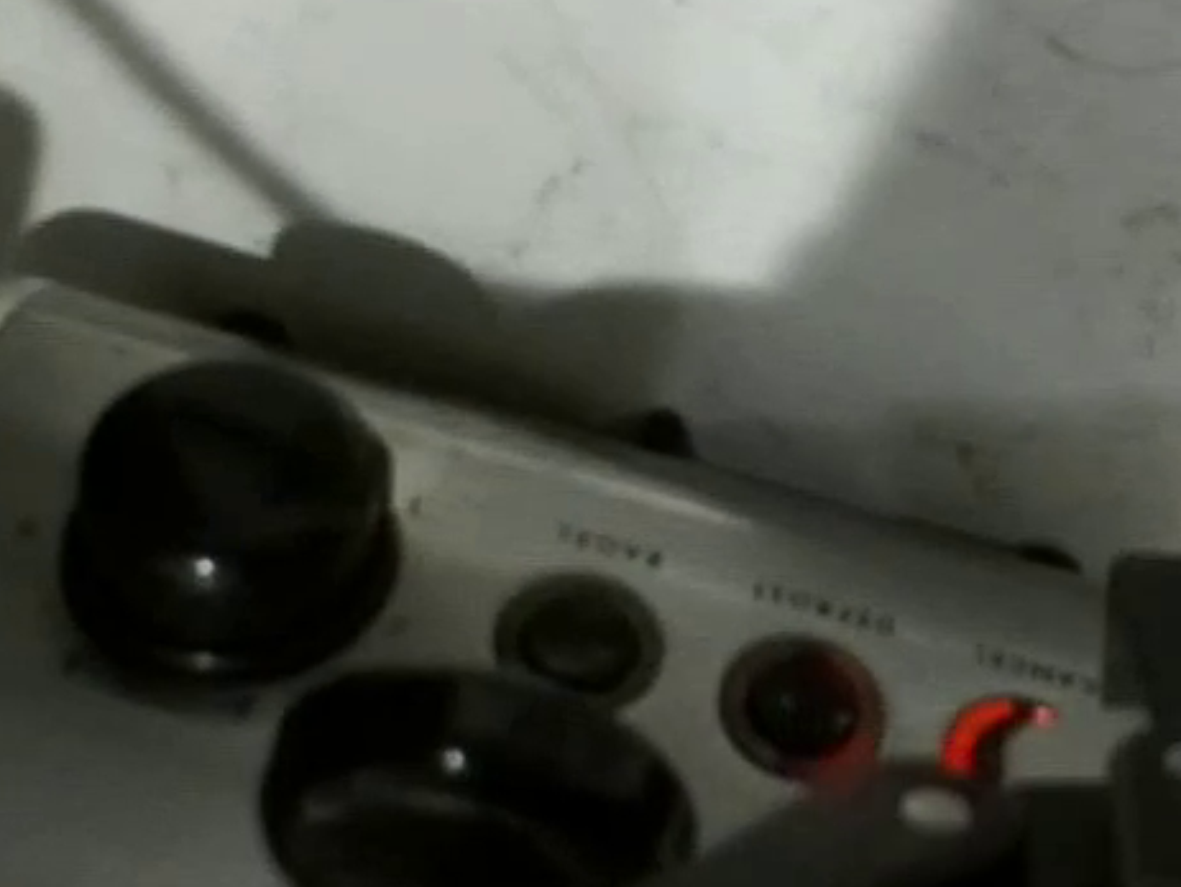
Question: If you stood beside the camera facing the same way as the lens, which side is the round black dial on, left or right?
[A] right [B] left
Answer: B

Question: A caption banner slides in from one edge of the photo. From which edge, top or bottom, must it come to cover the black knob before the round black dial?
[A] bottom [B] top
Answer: A

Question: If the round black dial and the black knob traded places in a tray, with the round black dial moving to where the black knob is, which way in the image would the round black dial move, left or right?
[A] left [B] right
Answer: B

